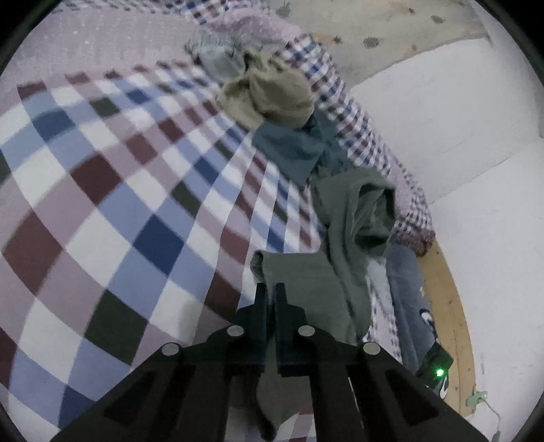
**Question:** Distance, the surface at x=155, y=346 to the surface at x=308, y=226?
**Answer:** 25.8 cm.

**Question:** I want to know how far the surface at x=195, y=267 is from the surface at x=414, y=101.
**Answer:** 141.0 cm.

**Question:** The surface at x=195, y=267 further away than the surface at x=155, y=346?
**Answer:** Yep.

**Question:** Along the viewing direction, how far away is the surface at x=193, y=136?
**Answer:** 17.5 cm.

**Question:** What is the distance between the surface at x=193, y=136 and the surface at x=325, y=121, measured point to point?
**Answer:** 56.9 cm.

**Question:** Need to know how much deeper the surface at x=414, y=101 is than the surface at x=92, y=222.
**Answer:** 74.4 cm.

**Question:** which is nearer, the surface at x=325, y=121 or the surface at x=308, y=226
**Answer:** The surface at x=308, y=226.

